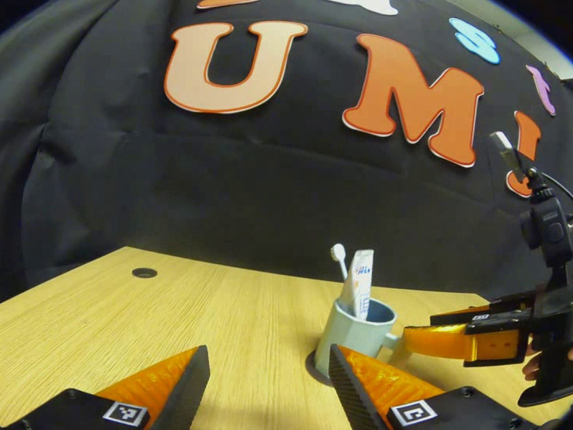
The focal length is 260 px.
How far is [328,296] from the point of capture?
486 millimetres

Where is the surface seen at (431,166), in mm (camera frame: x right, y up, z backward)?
(344, 139, -508)

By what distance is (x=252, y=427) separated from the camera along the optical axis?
135 mm

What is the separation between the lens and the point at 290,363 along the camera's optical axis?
0.803 feet

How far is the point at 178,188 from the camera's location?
1.712 ft

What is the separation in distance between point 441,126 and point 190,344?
0.680 m

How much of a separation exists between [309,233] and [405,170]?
27.7 cm

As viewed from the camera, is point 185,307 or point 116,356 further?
point 185,307

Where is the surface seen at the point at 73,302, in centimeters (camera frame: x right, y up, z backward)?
(-31.4, -13.8, -24.3)

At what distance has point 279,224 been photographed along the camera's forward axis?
1.796ft

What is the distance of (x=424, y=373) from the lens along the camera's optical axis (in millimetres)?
235

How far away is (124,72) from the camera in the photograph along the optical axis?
1.360 ft

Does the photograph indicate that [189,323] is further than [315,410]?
Yes

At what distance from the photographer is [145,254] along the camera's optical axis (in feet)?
1.733

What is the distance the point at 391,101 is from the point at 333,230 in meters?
0.363

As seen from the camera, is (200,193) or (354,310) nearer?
(354,310)

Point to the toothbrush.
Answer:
[340, 255]

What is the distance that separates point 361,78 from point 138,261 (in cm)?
67.3
